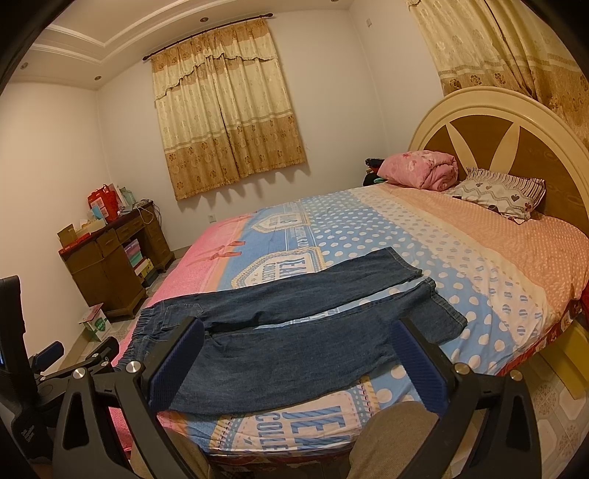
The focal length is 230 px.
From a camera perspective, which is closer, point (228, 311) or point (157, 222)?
point (228, 311)

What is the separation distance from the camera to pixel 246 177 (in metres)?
2.376

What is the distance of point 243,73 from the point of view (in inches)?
71.33

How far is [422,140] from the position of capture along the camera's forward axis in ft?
5.159

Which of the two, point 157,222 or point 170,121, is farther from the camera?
point 157,222

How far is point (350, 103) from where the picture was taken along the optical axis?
6.953 ft

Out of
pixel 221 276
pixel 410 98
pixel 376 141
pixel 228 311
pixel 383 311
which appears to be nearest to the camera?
pixel 383 311

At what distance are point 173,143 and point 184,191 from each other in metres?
0.575

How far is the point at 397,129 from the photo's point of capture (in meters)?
1.991

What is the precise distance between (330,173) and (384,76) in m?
1.343

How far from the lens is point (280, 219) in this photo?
1.380 m

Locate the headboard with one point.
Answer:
[496,132]

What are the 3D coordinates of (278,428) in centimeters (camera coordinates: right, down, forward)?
(-3.6, 32.9, 33.0)

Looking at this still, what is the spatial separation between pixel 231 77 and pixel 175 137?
0.908m

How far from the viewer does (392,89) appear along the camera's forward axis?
5.657 feet

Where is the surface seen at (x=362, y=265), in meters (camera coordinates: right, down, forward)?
(0.216, 0.041, 0.735)

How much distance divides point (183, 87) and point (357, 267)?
2.619 metres

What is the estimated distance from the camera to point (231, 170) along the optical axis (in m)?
2.252
